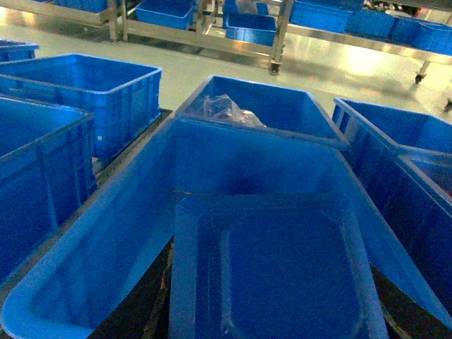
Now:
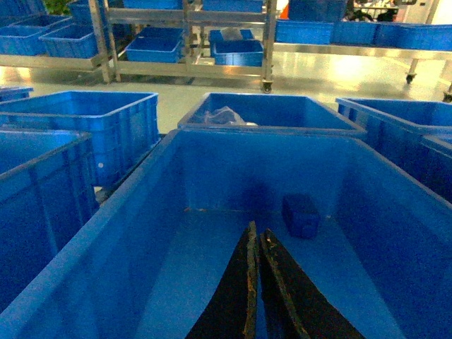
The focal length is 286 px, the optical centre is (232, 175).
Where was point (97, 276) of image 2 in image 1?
[90, 255]
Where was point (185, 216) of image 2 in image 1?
[172, 198]
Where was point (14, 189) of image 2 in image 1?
[22, 164]
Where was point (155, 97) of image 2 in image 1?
[159, 73]
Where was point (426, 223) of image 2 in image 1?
[370, 241]
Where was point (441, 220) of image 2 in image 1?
[380, 242]
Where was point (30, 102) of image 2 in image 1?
[36, 64]
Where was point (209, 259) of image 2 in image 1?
[188, 241]
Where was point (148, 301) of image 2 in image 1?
[130, 272]
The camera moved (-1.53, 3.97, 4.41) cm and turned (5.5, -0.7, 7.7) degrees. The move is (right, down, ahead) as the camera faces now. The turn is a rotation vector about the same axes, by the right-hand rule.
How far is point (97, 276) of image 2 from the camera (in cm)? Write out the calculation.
Same point in image 1: (90, 255)
Lens distortion: small
Without the rotation = (90, 255) rotated by (-5.5, 0.7, -7.7) degrees = (104, 304)
Shift in y = 304 - 276 = 28 px
Pixels from centre = 304 - 175 = 129 px
Depth = (focal length × move down - pixels from centre × move ahead) / shift = (286 × 3.97 - 129 × 4.41) / 28 = (1135.42 - 568.89) / 28 = 566.53 / 28 = 20.2 cm
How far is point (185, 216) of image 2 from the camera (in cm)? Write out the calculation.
Same point in image 1: (172, 198)
Lens distortion: small
Without the rotation = (172, 198) rotated by (-5.5, 0.7, -7.7) degrees = (180, 233)
Shift in y = 233 - 216 = 17 px
Pixels from centre = 233 - 175 = 58 px
Depth = (focal length × move down - pixels from centre × move ahead) / shift = (286 × 3.97 - 58 × 4.41) / 17 = (1135.42 - 255.78) / 17 = 879.64 / 17 = 51.7 cm
